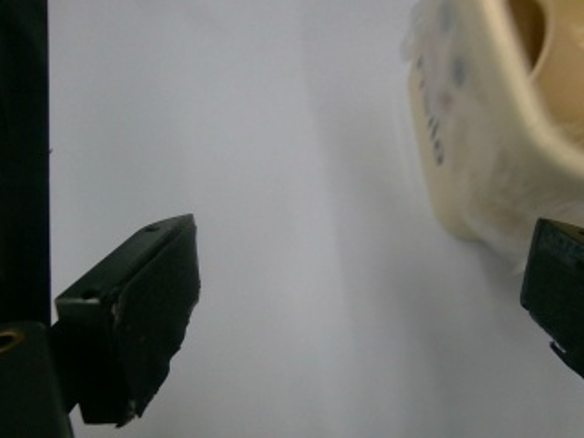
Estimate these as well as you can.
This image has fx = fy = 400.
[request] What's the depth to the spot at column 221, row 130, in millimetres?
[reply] About 296 millimetres.
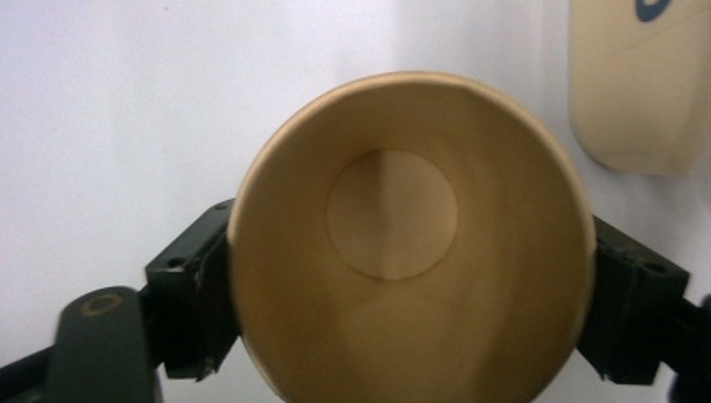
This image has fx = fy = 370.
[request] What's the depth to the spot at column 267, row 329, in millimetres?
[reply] About 71 millimetres.
